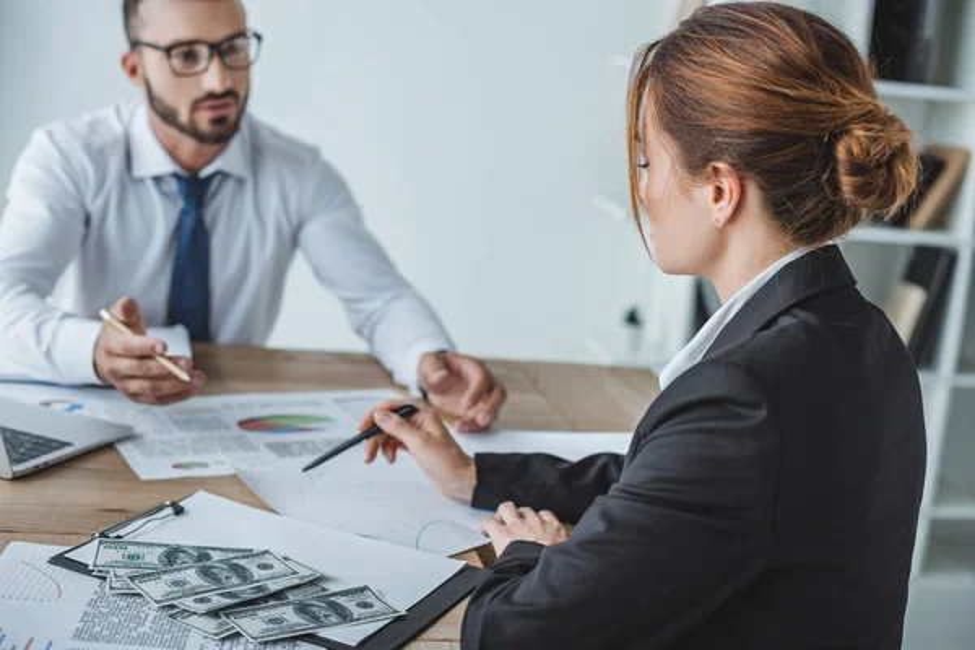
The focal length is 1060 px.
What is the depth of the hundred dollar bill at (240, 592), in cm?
88.2
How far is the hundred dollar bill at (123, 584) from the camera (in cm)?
89.7
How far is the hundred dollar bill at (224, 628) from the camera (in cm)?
85.6
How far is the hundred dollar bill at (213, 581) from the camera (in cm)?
91.7
